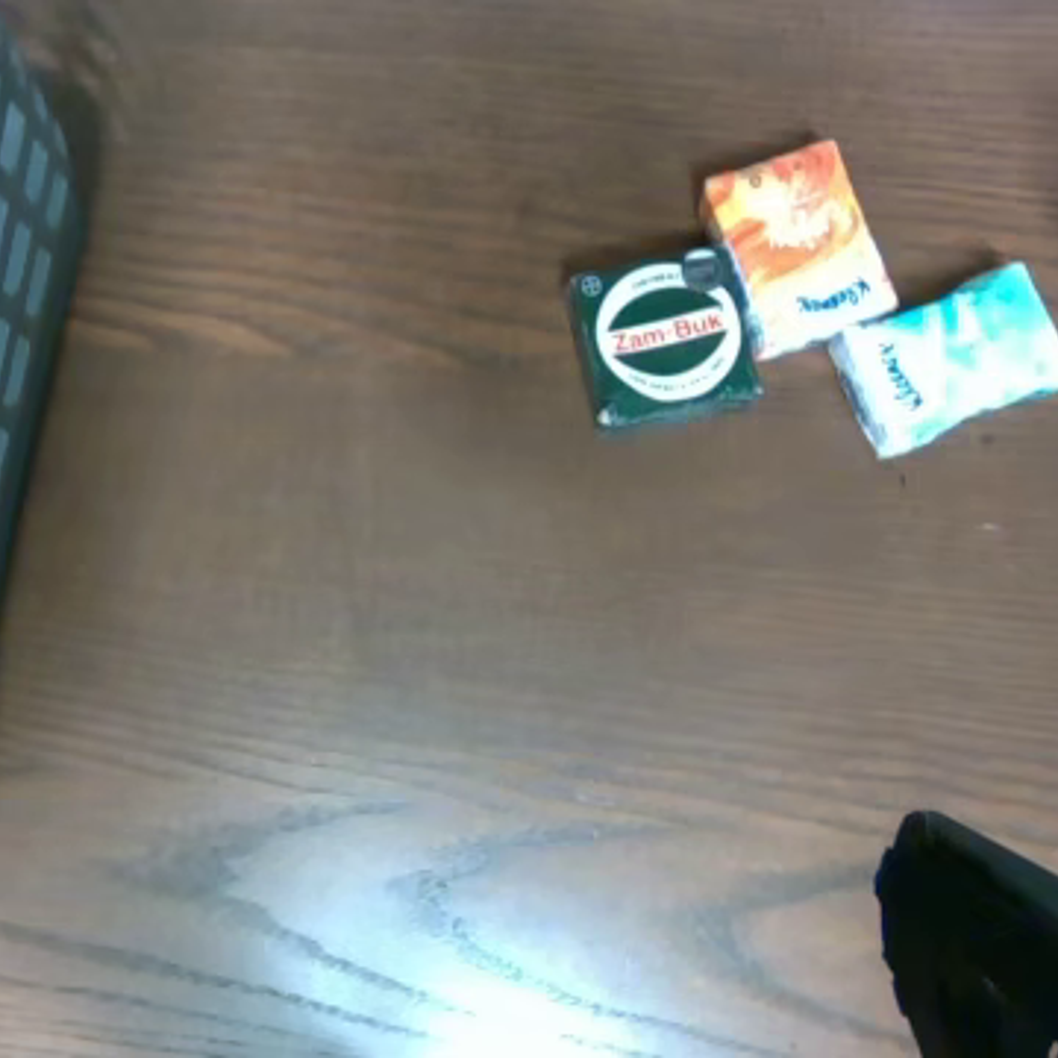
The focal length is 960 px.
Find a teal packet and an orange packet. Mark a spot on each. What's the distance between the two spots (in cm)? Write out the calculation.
Teal packet: pixel (965, 354), depth ≈ 35.4 cm
Orange packet: pixel (780, 204), depth ≈ 37.2 cm
Gap across the image ≈ 8.8 cm
Depth gap = 37.2 - 35.4 = 1.8 cm
Total distance = sqrt(gap across the image^2 + depth gap^2) = sqrt(8.8^2 + 1.8^2) = 9.0 cm
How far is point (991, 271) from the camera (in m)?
0.363
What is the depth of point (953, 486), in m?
0.381
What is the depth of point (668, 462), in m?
0.390
